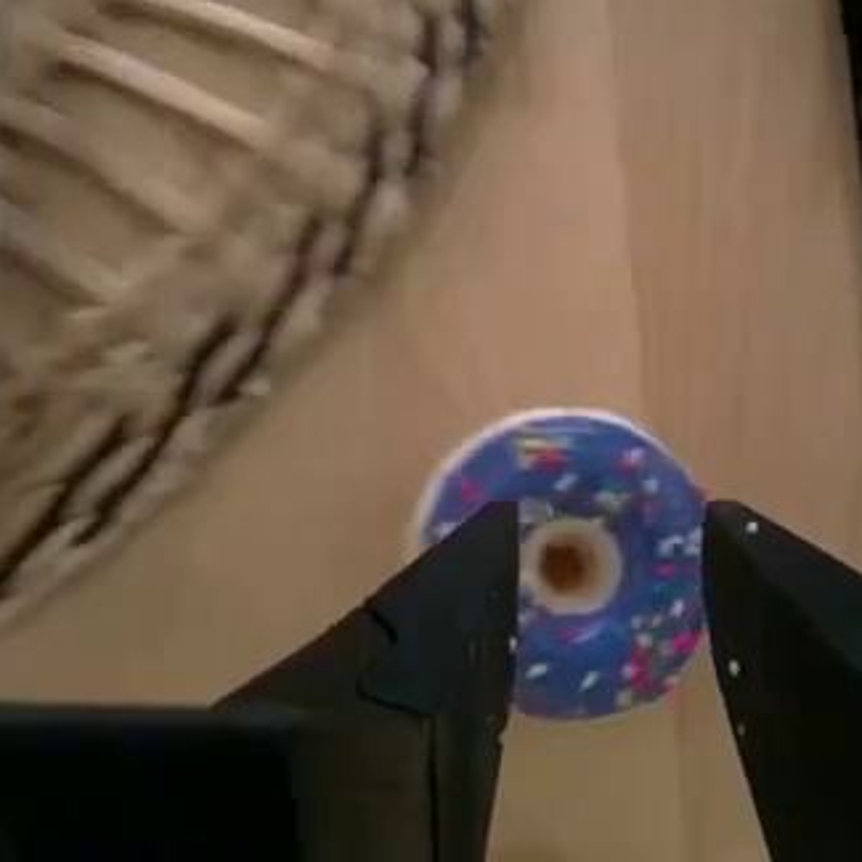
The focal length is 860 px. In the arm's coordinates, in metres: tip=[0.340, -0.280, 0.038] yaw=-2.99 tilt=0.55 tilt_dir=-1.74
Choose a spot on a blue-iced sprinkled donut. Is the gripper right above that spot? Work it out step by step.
Blue-iced sprinkled donut: pixel (595, 481)
Going straight down, the gripper lands at: (564, 542)
Offset right in the picture ≈ 0.004 m
Offset up in the picture ≈ 0.008 m
Picture right, in the arm's axes = (cos(yaw), sin(yaw)) = (cos(-2.99), sin(-2.99)) = (-0.989, -0.151)
Picture up, in the arm's axes = (-sin(yaw), cos(yaw)) = (0.151, -0.989)
Move = offset right × picture right + offset up × picture up = 0.004 × (-0.989, -0.151) + 0.008 × (0.151, -0.989) = (-0.003, -0.009) m
Target = tip + move = (0.340, -0.280) + (-0.003, -0.009) = (0.337, -0.289) m
Length of the move = √((-0.003)² + (-0.009)²) = 0.009 m
Lined up (within 0.02 m)? 0.009 < 0.02, so yes
